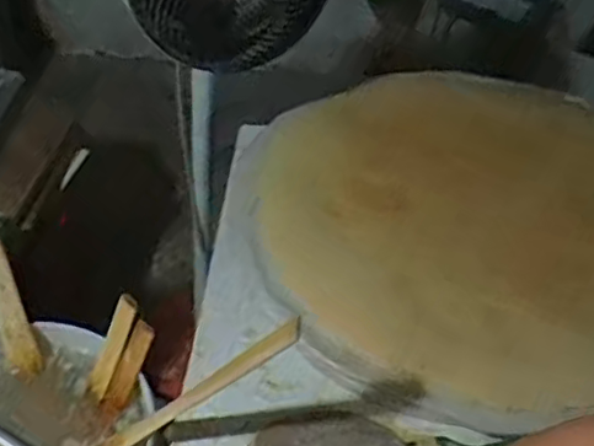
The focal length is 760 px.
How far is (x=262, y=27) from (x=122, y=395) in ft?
2.148

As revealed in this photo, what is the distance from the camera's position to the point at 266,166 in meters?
1.136

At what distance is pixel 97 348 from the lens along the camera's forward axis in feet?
2.959

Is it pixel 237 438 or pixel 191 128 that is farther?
pixel 191 128

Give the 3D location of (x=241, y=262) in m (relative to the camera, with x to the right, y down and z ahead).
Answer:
(-0.069, 0.049, 0.949)

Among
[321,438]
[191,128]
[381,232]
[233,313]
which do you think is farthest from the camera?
[191,128]

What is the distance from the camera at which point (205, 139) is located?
131.5 centimetres

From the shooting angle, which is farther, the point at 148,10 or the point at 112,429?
the point at 148,10

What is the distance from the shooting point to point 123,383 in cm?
87.1

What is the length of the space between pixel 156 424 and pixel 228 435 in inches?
3.73

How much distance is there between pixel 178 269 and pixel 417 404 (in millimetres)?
1304

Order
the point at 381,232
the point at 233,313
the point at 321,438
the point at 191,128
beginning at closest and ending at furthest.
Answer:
the point at 321,438, the point at 233,313, the point at 381,232, the point at 191,128

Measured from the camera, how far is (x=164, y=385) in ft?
5.005

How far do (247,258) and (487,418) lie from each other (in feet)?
1.114

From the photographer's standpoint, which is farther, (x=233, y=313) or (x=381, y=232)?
(x=381, y=232)

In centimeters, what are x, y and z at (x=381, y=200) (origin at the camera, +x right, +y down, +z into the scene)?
(12.0, -3.1, 108.3)

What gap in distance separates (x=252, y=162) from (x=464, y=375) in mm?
443

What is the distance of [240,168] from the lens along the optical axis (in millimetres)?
1170

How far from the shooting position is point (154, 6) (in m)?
1.018

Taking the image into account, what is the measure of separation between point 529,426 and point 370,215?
38.8 centimetres

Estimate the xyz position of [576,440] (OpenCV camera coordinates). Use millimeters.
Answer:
(138, 107, 380)

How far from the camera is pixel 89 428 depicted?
85.1cm

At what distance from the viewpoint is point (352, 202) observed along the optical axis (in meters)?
1.092
